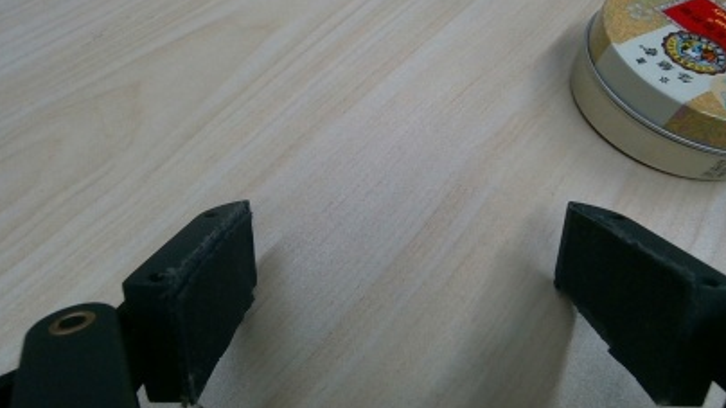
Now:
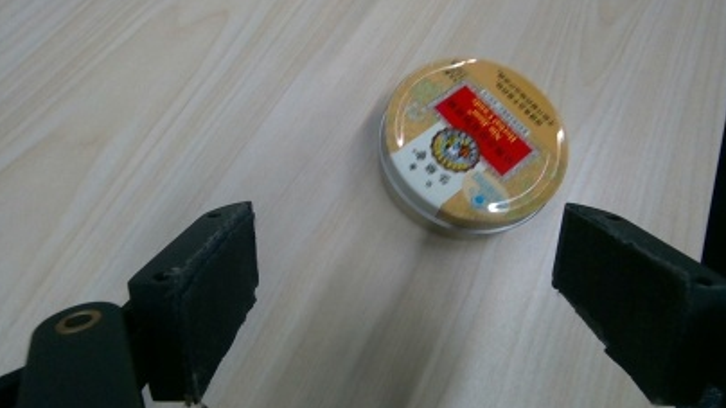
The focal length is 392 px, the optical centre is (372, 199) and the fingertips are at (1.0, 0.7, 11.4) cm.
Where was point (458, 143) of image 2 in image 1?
[699, 46]
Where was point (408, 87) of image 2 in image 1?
out of view
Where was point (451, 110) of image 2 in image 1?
[686, 16]
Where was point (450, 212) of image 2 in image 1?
[698, 110]
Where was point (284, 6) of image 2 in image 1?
out of view
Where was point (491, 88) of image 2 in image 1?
out of view
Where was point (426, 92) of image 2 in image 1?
out of view
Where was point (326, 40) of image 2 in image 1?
out of view
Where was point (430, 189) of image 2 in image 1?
[667, 85]
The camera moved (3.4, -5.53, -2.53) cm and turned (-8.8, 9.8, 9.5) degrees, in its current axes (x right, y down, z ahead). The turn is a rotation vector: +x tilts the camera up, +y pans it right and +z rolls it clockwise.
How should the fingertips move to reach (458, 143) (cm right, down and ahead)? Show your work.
Match in image 1: (699, 46)
Lens distortion: small
Corrected for the turn = (699, 46) rotated by (8.8, -9.8, -9.5) degrees = (587, -52)
Shift in y = -52 - 143 = -195 px
Pixels from centre = -52 - 199 = -251 px
Depth = (focal length * move down - pixels from centre * move ahead) / shift = (392 * (-5.53) - (-251) * (-2.53)) / (-195) = (-2167.76 - 635.03) / (-195) = -2802.79 / (-195) = 14.4 cm
Right of the camera = (x - centre x) * depth / focal length = (458 - 372) * 14.4 / 392 = 3.2 cm
Down from the camera = (y - centre y) * depth / focal length = (143 - 199) * 14.4 / 392 = -2.1 cm
From the fingertips = (right, down, depth) - fingertips = (3.2, -2.1, 14.4) - (1.0, 0.7, 11.4) = (2.2, -2.8, 3.0) cm
Is that point where the fingertips would close? no
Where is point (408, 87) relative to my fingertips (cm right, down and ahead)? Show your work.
Match in image 1: out of view, so can't triangulate
Estimated depth: about 15.0 cm
Right of the camera = (x - centre x) * depth / focal length = (408 - 372) * 15.0 / 392 = 1.4 cm
Down from the camera = (y - centre y) * depth / focal length = (87 - 199) * 15.0 / 392 = -4.3 cm
From the fingertips = (right, down, depth) - fingertips = (1.4, -4.3, 15.0) - (1.0, 0.7, 11.4) = (0.4, -5.0, 3.6) cm
Is that point where the fingertips would close? no
